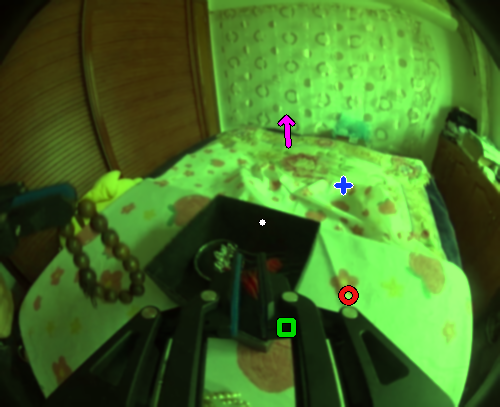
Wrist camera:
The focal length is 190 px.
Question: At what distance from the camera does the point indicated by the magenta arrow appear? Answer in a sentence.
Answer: The point indicated by the magenta arrow lies at roughly 1834 mm from the camera.

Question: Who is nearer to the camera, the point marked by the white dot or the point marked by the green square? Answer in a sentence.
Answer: The point marked by the white dot and the point marked by the green square differ in depth, and the closer of them is the point marked by the green square.

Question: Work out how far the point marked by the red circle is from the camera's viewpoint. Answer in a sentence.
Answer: The photo places the point marked by the red circle at a depth of 173 mm.

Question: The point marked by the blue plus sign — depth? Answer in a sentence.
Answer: Along the camera's viewing axis, the point marked by the blue plus sign is 785 mm out.

